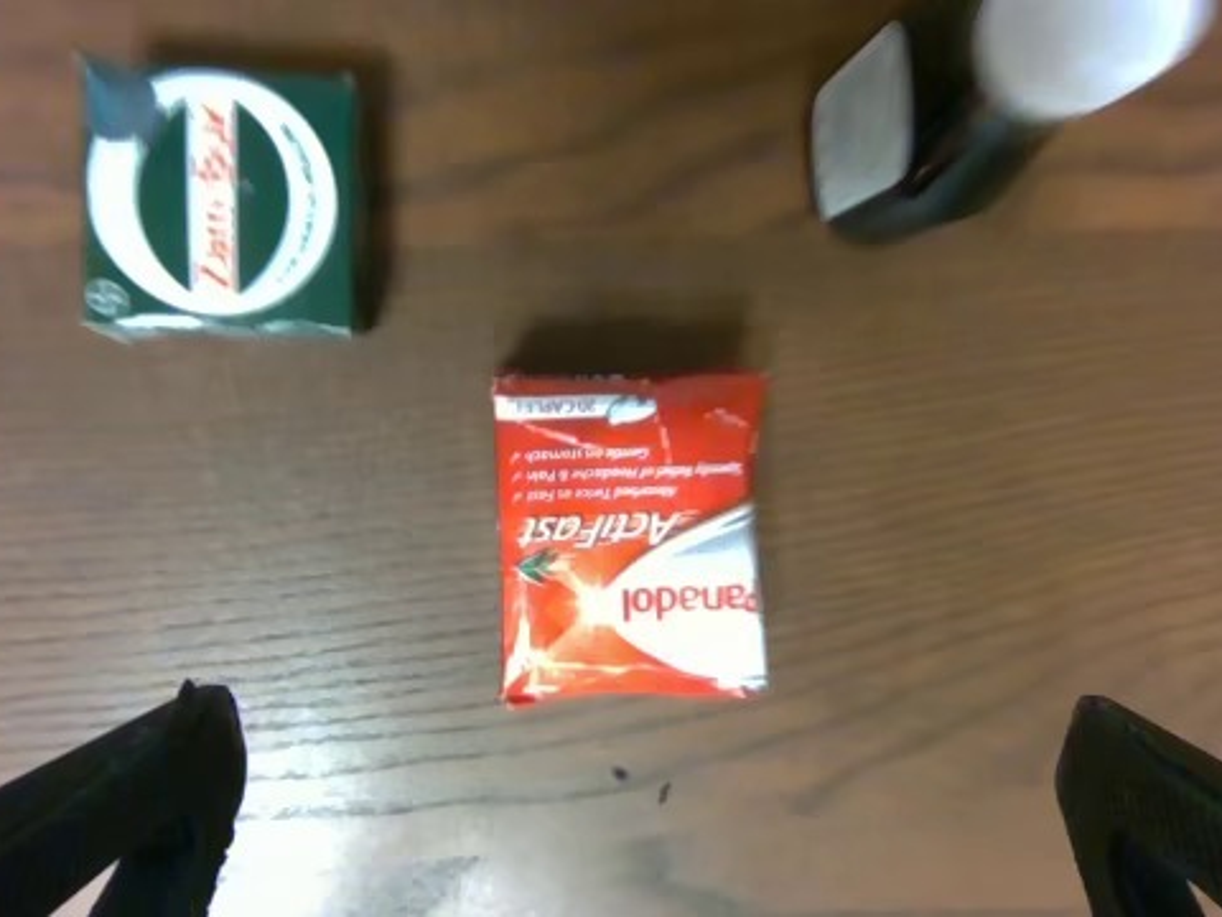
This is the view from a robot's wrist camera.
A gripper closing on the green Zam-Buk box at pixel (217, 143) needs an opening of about 0.060 m.
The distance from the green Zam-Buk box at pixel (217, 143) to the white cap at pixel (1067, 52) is 0.181 m.
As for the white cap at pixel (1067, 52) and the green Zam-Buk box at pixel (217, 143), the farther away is the green Zam-Buk box.
